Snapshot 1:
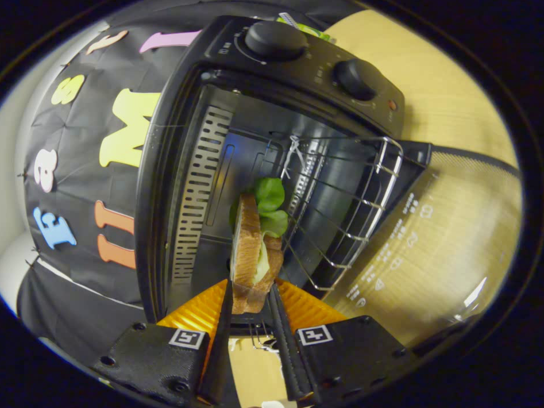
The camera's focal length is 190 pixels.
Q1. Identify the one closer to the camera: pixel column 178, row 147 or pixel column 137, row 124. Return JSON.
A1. {"result": "pixel column 178, row 147"}

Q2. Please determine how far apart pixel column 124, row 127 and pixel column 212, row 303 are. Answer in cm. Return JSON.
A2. {"result_cm": 75.3}

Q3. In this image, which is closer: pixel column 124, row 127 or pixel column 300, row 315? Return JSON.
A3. {"result": "pixel column 300, row 315"}

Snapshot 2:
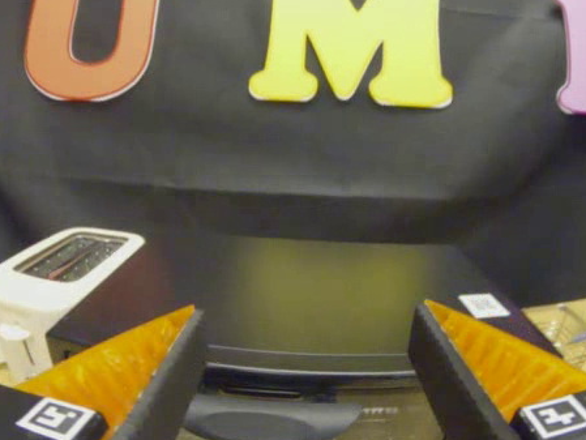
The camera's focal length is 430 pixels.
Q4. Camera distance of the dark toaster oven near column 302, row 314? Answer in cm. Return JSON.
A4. {"result_cm": 29.1}

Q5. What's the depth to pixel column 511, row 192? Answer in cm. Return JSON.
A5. {"result_cm": 70.9}

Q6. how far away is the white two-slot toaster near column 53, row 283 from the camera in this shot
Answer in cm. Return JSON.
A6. {"result_cm": 35.0}

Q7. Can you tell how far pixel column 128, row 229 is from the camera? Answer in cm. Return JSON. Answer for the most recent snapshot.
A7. {"result_cm": 72.3}

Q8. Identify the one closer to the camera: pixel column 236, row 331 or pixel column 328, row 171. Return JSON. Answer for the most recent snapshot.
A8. {"result": "pixel column 236, row 331"}

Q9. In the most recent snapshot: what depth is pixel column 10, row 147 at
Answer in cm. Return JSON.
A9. {"result_cm": 67.7}

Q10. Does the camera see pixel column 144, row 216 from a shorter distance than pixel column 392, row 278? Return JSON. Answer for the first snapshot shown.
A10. {"result": true}

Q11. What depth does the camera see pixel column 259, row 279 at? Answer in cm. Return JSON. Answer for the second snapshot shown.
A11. {"result_cm": 34.7}

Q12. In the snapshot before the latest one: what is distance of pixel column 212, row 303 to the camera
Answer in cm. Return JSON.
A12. {"result_cm": 9.9}

